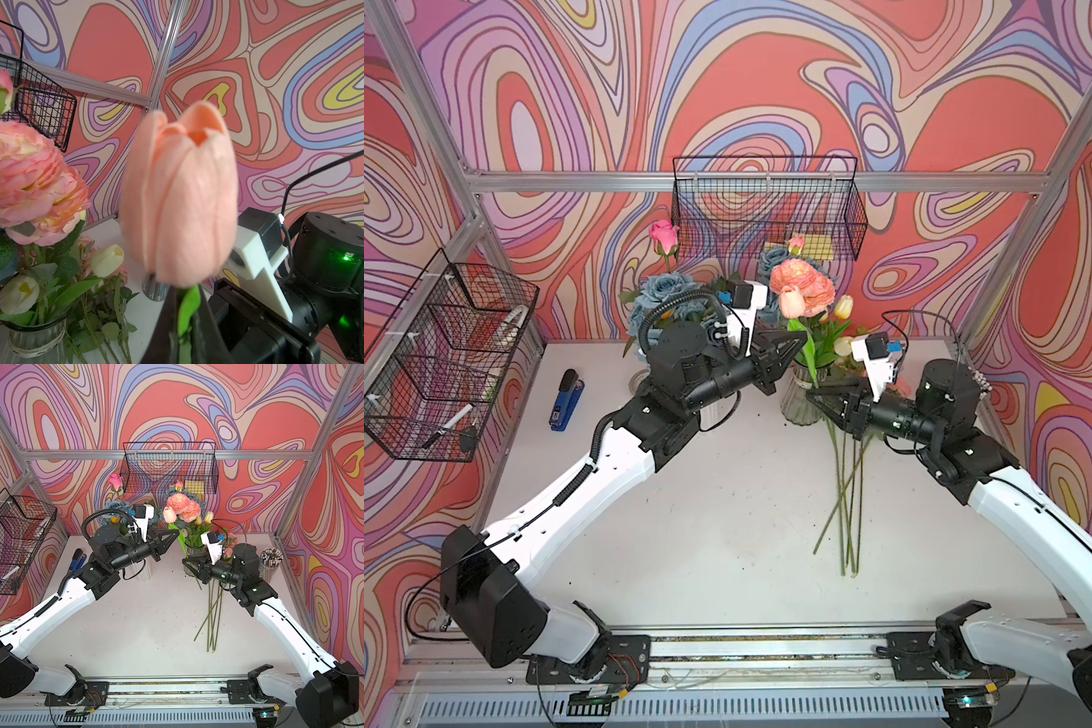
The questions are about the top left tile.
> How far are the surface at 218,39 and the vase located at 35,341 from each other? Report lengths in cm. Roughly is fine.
around 74 cm
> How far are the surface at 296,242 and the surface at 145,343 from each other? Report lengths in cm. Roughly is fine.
around 22 cm
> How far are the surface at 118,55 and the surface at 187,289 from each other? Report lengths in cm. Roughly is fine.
around 62 cm
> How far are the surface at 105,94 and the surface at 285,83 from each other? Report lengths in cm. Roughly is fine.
around 48 cm
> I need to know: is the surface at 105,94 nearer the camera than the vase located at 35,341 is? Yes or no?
no
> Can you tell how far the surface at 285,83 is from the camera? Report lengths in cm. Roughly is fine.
around 54 cm
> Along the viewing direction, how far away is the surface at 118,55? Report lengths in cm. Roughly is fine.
around 55 cm
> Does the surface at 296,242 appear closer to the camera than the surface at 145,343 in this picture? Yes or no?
no
